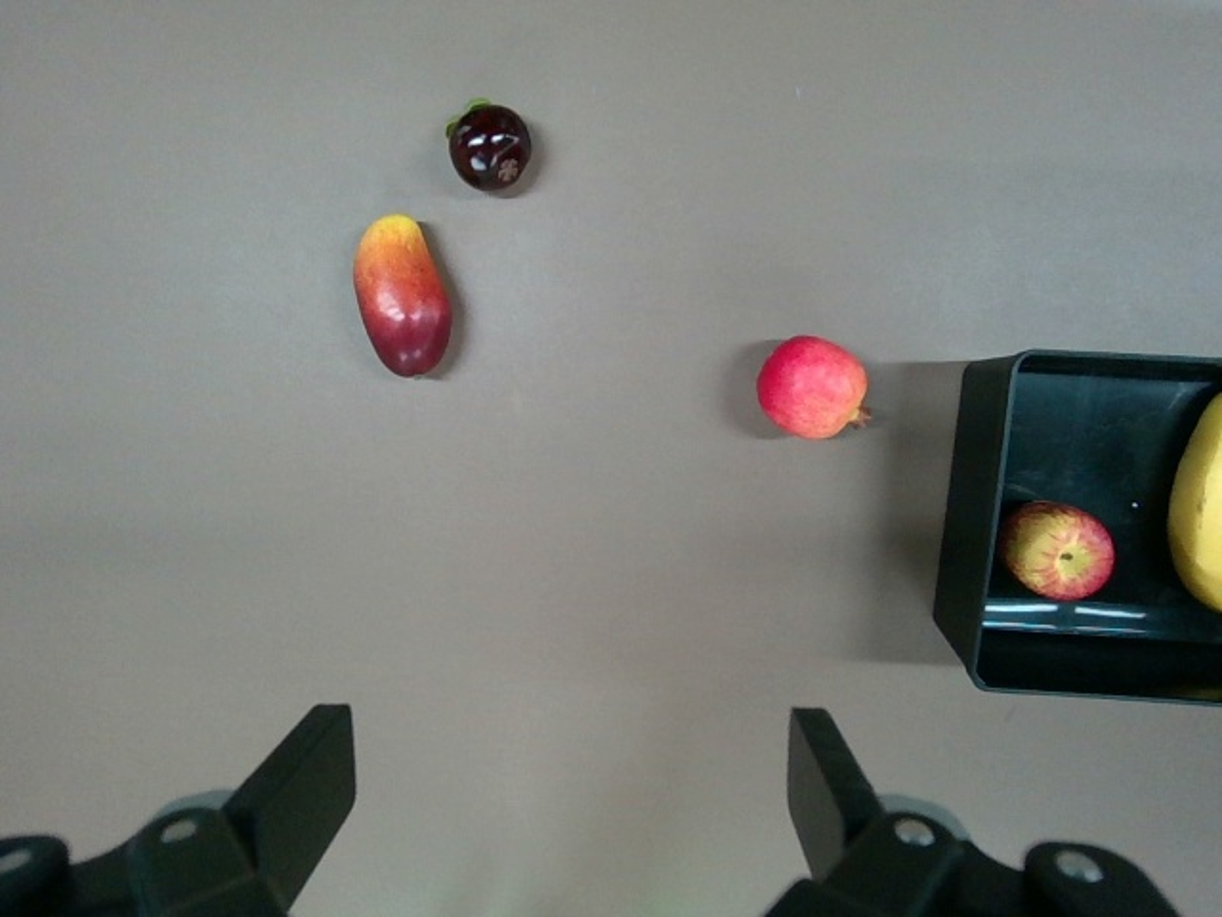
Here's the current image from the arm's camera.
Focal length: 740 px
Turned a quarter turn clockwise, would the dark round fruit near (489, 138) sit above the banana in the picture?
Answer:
Yes.
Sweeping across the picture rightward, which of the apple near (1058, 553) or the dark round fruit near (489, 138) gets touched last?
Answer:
The apple.
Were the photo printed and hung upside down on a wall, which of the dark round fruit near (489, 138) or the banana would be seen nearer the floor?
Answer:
The dark round fruit.
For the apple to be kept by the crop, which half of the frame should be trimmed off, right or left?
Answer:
Left.
